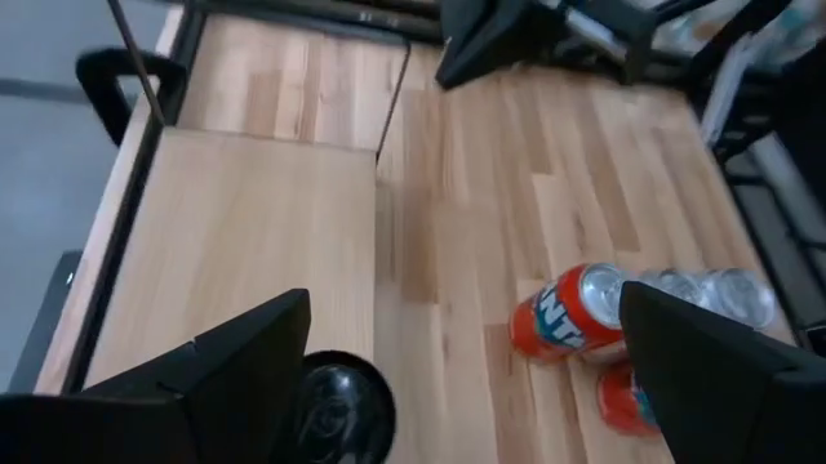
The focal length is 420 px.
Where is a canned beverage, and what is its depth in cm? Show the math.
Pixel: (738, 294)
Edge pixels: (700, 279), (774, 308)
Apparent size = √((774 − 700)² + (308 − 279)²) = 79 px
Actual size ≈ 7.0 cm
Depth = focal length × actual size / apparent size = 420 × 7.0 / 79 = 37.2 cm
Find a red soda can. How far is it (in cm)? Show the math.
Pixel: (565, 320)
Edge pixels: (559, 277), (582, 349)
Apparent size = √((582 − 559)² + (349 − 277)²) = 76 px
Actual size ≈ 6.2 cm
Depth = focal length × actual size / apparent size = 420 × 6.2 / 76 = 34.3 cm
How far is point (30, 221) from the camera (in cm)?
113.8
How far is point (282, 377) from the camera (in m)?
0.09
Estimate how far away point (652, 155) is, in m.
0.60
